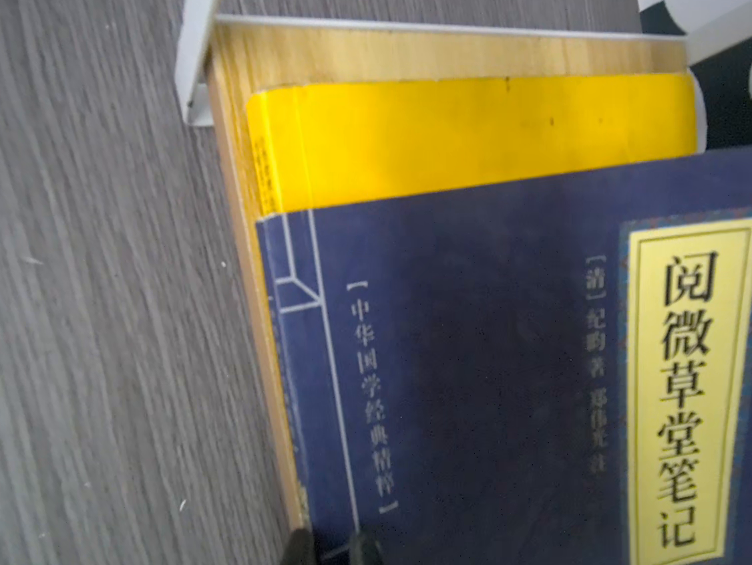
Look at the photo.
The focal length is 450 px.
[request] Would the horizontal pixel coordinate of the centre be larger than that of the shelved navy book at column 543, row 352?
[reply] no
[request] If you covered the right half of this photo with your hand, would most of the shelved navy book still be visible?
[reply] no
